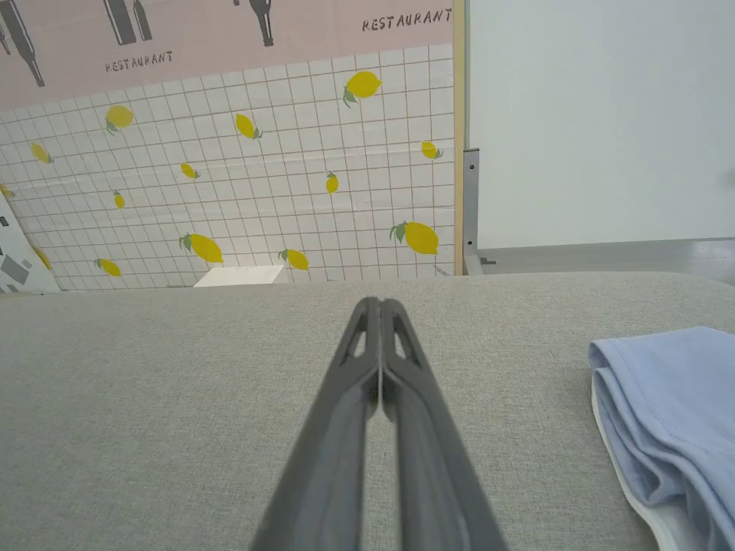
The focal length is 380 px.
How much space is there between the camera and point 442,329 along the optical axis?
354 mm

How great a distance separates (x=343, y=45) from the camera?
75.9 centimetres

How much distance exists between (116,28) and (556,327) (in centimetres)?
102.7

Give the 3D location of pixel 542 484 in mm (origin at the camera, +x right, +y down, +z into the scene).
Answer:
(101, 120, 215)

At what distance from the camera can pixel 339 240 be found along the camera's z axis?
0.97m

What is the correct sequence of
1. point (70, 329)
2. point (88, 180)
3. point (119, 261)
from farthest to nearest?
point (119, 261) → point (88, 180) → point (70, 329)

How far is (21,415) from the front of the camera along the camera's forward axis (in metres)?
0.31

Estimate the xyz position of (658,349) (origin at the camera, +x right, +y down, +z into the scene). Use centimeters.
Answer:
(19.6, 5.0, 25.0)

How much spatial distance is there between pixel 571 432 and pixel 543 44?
919mm

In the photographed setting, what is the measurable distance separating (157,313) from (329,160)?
55.6 centimetres

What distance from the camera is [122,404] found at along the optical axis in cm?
30.8

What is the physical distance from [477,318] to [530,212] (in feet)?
2.60

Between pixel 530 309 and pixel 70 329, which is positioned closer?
pixel 530 309

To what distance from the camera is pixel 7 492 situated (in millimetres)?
247

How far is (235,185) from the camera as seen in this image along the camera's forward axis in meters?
0.94

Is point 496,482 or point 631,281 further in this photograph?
point 631,281

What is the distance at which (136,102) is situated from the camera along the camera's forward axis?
0.87m

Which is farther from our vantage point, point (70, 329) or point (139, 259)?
point (139, 259)

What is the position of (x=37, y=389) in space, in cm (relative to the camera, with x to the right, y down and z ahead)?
(-30.1, 10.4, 33.6)

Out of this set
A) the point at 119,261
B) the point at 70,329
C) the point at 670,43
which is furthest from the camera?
the point at 119,261

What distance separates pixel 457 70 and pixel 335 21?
261mm

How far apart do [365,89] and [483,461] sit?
0.76m

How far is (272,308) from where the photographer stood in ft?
1.39
